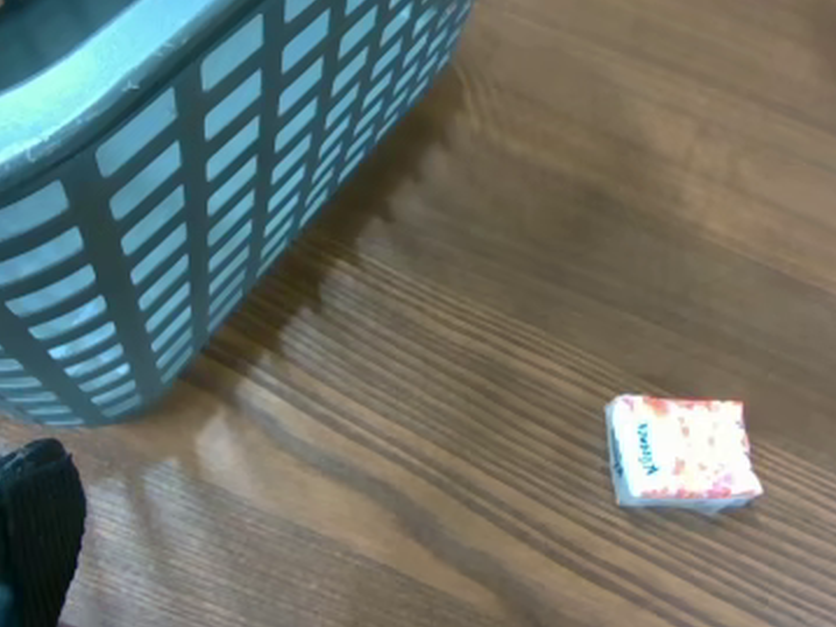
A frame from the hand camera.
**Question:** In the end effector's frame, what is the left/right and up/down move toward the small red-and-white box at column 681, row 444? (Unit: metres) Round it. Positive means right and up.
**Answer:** [+0.11, -0.21]

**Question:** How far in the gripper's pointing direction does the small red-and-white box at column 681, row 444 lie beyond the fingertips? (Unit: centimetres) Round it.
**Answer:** 23

